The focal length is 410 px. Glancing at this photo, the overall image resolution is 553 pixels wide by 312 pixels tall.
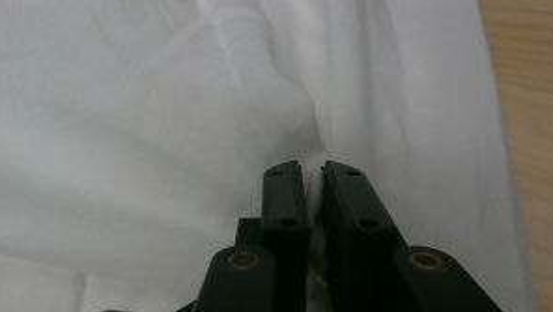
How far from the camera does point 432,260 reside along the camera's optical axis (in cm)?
7.2

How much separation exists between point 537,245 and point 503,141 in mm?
32

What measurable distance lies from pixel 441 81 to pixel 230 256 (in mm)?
109

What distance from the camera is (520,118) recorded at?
137 mm

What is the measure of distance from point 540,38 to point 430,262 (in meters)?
0.114

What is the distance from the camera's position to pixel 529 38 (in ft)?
0.479

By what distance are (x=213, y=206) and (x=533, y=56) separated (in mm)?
122

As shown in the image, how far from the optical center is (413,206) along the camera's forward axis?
0.120 meters

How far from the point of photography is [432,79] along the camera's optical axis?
0.147 meters

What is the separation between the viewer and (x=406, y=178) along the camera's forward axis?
125 millimetres

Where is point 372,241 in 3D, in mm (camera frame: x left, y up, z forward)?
(-18, -16, 76)

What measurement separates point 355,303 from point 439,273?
0.017 meters

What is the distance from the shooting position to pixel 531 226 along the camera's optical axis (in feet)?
0.379

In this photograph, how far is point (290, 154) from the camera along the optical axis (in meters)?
0.135

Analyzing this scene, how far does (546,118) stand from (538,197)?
0.092ft

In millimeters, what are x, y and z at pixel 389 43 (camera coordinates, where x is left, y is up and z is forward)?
(-44, 43, 160)

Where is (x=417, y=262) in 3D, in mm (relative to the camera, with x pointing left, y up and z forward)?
(-25, -19, 72)

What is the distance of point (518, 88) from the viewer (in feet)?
0.461
